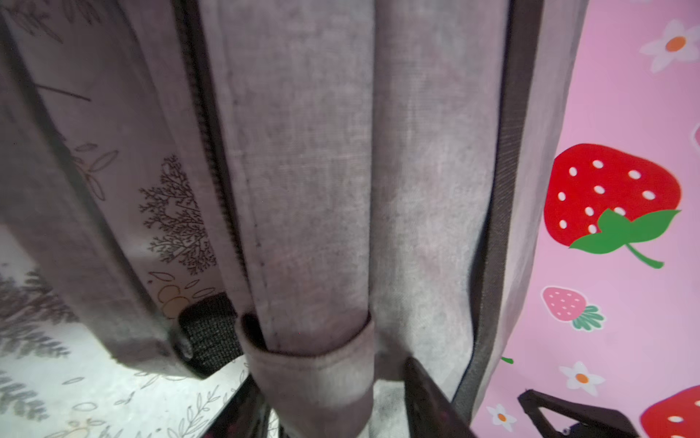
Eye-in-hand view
* **end effector tip to the black webbing strap located at (518,35) distance (cm):** 11.6
